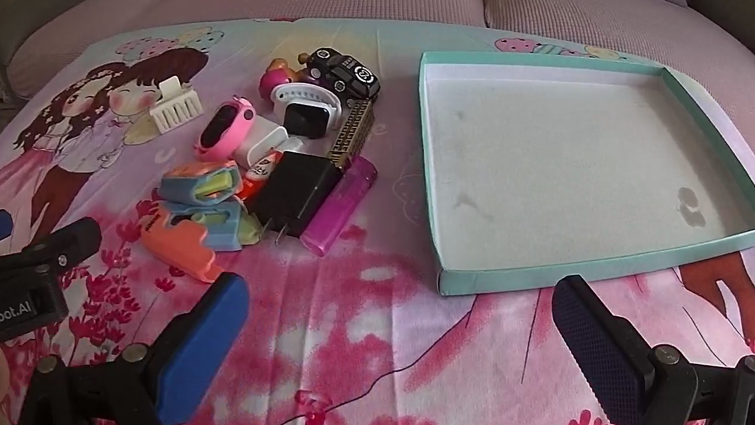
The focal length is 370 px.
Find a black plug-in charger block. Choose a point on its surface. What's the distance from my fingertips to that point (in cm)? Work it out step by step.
Where the fingertips would meet: pixel (400, 269), depth ≈ 12.9 cm
Black plug-in charger block: pixel (300, 182), depth ≈ 23.3 cm
Ahead = object depth - fingertip depth = 23.3 - 12.9 = 10.4 cm
Right of the fingertips ≈ -6.4 cm
Down from the fingertips ≈ -2.8 cm
Total distance = √(ahead² + right² + down²) = √(10.4² + (-6.4)² + (-2.8)²) = 12.5 cm
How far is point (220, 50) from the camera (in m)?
0.421
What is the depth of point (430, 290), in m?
0.205
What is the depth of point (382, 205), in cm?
25.0
